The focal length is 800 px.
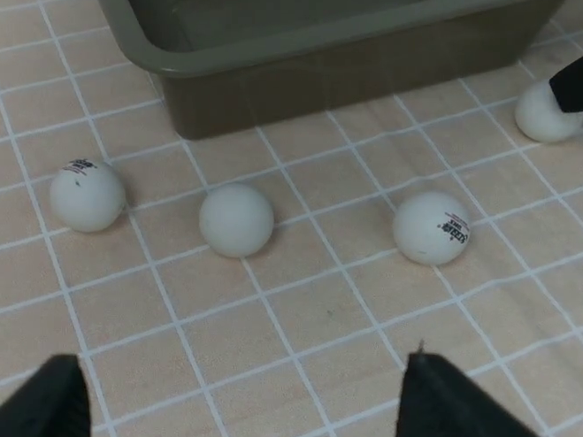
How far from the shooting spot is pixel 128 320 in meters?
0.40

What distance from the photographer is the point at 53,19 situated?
1.774 ft

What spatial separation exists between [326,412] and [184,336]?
3.15 inches

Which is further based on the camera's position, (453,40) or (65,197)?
(453,40)

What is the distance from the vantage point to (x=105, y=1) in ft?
1.38

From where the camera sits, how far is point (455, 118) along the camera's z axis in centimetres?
52.0

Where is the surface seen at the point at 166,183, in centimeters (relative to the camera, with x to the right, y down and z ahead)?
(-7.3, -2.0, 46.2)

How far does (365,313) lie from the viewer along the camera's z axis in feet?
1.39

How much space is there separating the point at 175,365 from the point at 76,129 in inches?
6.79

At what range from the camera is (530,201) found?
48.3 centimetres

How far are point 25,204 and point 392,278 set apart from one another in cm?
20.9

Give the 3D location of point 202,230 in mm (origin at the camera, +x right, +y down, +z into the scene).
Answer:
(-47, 6, 420)

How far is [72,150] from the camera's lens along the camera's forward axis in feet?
1.54

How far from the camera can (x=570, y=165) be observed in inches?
19.87

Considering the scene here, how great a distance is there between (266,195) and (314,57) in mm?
83

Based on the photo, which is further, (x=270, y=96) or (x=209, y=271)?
(x=270, y=96)

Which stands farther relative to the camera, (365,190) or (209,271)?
(365,190)

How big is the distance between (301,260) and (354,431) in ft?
0.33

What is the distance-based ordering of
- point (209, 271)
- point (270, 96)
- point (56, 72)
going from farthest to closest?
point (56, 72)
point (270, 96)
point (209, 271)

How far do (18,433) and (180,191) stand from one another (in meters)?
0.38

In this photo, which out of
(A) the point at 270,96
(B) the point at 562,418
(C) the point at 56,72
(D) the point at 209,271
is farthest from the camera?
(C) the point at 56,72

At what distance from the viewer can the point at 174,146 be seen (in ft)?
1.58

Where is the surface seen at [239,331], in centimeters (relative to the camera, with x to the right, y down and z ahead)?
(-2.7, 5.8, 40.8)
